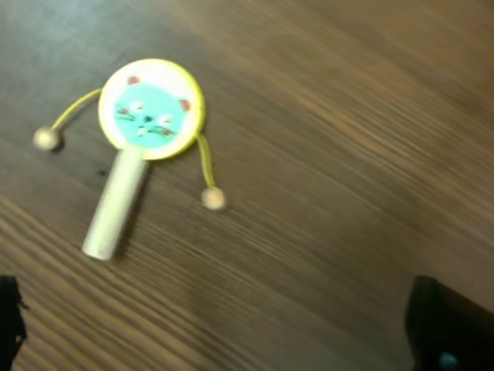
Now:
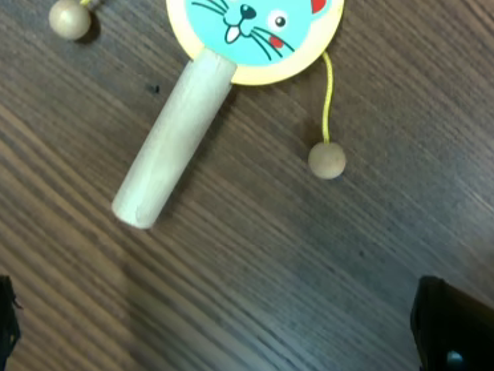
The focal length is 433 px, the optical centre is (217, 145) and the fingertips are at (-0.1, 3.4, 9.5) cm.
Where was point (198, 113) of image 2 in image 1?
[128, 180]
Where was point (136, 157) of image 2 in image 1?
[94, 214]
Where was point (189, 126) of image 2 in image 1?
[124, 189]
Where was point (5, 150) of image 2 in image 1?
[10, 229]
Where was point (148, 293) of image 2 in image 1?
[117, 318]
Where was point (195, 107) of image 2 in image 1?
[126, 177]
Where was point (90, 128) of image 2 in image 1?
[65, 205]
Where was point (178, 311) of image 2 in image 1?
[141, 329]
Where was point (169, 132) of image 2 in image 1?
[111, 194]
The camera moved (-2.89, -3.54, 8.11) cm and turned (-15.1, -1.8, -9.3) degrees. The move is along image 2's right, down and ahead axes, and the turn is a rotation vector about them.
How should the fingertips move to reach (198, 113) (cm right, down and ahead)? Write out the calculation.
In image 1: (128, 180)
Lens distortion: small
Without the rotation = (128, 180) rotated by (15.1, 1.8, 9.3) degrees = (145, 51)
Shift in y = 51 - 113 = -62 px
Pixels from centre = 51 - 145 = -94 px
Depth = (focal length · move down - pixels from centre · move ahead) / shift = (433 · (-3.54) - (-94) · 8.11) / (-62) = (-1532.82 - (-762.34)) / (-62) = -770.48 / (-62) = 12.4 cm
Right of the camera = (x - centre x) · depth / focal length = (198 - 217) · 12.4 / 433 = -0.5 cm
Down from the camera = (y - centre y) · depth / focal length = (113 - 145) · 12.4 / 433 = -0.9 cm
From the fingertips = (right, down, depth) - fingertips = (-0.5, -0.9, 12.4) - (-0.1, 3.4, 9.5) = (-0.4, -4.3, 2.9) cm
If I closed now, would that point be between the fingertips? no
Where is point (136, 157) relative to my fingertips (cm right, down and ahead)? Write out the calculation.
In image 1: (94, 214)
Lens distortion: small
Without the rotation = (94, 214) rotated by (15.1, 1.8, 9.3) degrees = (109, 80)
Shift in y = 80 - 157 = -77 px
Pixels from centre = 80 - 145 = -65 px
Depth = (focal length · move down - pixels from centre · move ahead) / shift = (433 · (-3.54) - (-65) · 8.11) / (-77) = (-1532.82 - (-527.15)) / (-77) = -1005.67 / (-77) = 13.1 cm
Right of the camera = (x - centre x) · depth / focal length = (136 - 217) · 13.1 / 433 = -2.5 cm
Down from the camera = (y - centre y) · depth / focal length = (157 - 145) · 13.1 / 433 = 0.4 cm
From the fingertips = (right, down, depth) - fingertips = (-2.5, 0.4, 13.1) - (-0.1, 3.4, 9.5) = (-2.4, -3.0, 3.6) cm
If I closed now, would that point be between the fingertips? no
